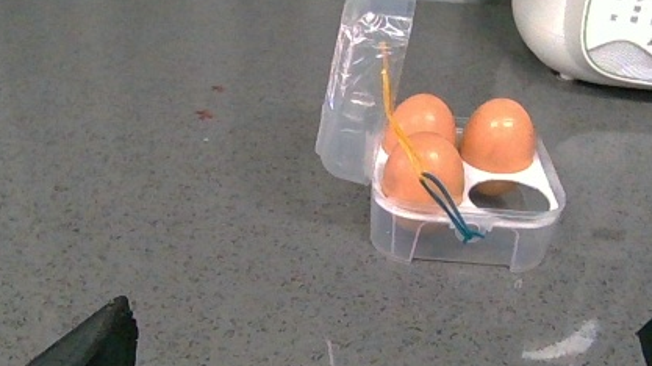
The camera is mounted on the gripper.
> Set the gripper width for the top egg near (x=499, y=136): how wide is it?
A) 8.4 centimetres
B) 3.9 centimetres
B
